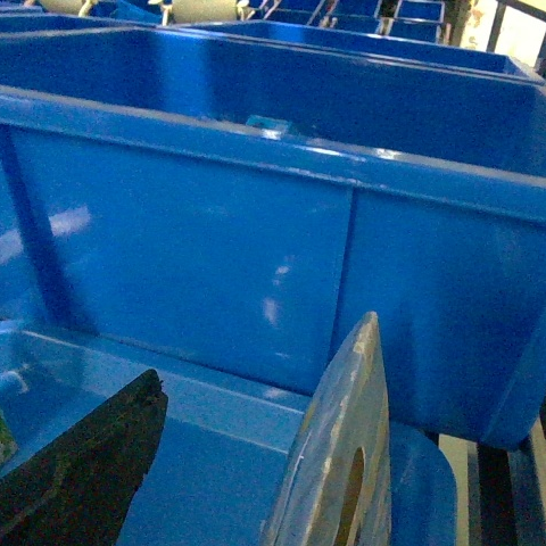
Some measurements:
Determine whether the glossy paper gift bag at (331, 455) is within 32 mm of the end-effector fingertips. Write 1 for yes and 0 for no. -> 1
